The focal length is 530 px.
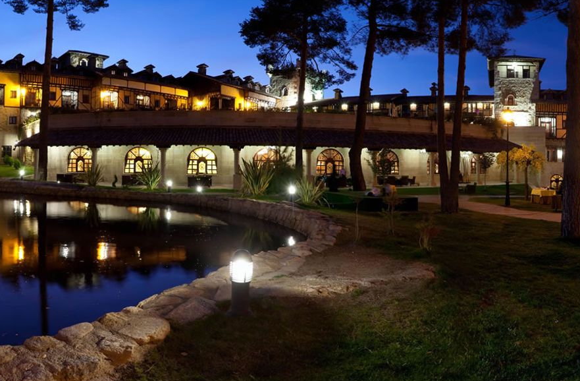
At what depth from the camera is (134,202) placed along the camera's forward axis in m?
21.3

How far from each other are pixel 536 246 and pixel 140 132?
77.3 feet

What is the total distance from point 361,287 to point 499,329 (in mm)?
1889

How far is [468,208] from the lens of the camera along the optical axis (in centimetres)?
1796

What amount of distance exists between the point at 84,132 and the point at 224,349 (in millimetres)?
28584

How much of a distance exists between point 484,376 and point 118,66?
4900 centimetres

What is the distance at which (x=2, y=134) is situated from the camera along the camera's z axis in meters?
41.2

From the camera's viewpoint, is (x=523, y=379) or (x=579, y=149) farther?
(x=579, y=149)

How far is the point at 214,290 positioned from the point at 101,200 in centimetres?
1689

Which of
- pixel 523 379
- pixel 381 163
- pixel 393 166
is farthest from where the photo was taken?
pixel 393 166

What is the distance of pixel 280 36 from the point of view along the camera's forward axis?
85.6ft

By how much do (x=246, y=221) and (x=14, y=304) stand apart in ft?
31.5

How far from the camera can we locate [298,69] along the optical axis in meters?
29.7

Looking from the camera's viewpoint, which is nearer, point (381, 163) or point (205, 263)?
point (205, 263)

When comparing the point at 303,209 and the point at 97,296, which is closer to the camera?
the point at 97,296

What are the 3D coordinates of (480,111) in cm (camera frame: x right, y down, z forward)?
(1664, -696, 4741)

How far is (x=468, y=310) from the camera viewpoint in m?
5.60

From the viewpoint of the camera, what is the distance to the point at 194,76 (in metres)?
50.0

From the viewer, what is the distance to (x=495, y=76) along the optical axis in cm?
4339

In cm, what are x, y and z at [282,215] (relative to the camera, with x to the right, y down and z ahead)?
(-22, 72, 1560)

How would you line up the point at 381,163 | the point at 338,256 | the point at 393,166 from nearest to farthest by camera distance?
the point at 338,256 → the point at 381,163 → the point at 393,166

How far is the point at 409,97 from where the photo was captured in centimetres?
5517

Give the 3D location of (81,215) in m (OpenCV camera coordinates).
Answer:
(-6.46, 0.79, 16.37)
